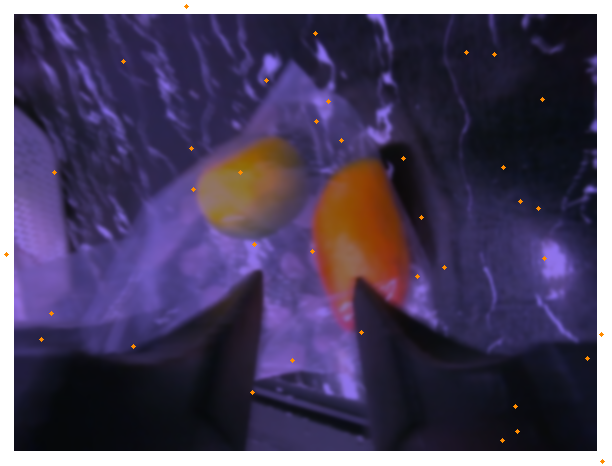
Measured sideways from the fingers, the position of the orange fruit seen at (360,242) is 31 mm right.
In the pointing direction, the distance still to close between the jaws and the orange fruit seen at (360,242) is 44 mm.
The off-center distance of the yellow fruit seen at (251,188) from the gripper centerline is 32 mm left.
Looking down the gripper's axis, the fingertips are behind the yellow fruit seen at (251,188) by 77 mm.
